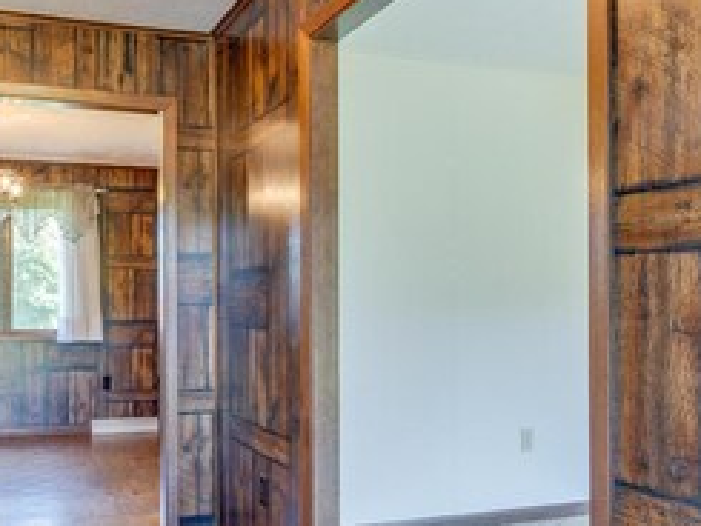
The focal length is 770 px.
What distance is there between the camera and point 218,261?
360 centimetres

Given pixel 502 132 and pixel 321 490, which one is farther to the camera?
pixel 502 132

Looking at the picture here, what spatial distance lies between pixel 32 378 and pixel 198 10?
461 centimetres

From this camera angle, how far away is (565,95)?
4.65 meters

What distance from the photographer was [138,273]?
7.20m

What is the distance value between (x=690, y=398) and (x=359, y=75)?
123 inches

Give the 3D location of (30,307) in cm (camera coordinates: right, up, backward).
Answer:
(-306, -42, -687)

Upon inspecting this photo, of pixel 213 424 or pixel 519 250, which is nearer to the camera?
pixel 213 424

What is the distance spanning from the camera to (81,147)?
6.38 m

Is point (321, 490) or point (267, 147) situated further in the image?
point (267, 147)

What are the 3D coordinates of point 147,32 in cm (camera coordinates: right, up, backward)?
(-98, 108, -361)

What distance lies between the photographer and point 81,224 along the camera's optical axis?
6.95m

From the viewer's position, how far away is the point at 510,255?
4462 mm

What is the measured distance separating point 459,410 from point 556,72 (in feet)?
6.44

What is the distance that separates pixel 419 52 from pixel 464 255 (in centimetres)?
110

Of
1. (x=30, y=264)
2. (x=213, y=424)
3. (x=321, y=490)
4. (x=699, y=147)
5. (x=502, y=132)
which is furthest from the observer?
(x=30, y=264)

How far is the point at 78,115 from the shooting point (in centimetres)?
533

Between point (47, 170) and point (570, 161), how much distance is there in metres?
4.67

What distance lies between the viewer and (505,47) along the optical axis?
4.08 meters

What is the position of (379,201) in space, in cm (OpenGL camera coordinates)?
(12, 31, -415)

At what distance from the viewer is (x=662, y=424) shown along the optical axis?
135 centimetres

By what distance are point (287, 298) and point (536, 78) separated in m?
2.45

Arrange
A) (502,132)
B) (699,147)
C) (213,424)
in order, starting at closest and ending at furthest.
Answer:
(699,147) → (213,424) → (502,132)
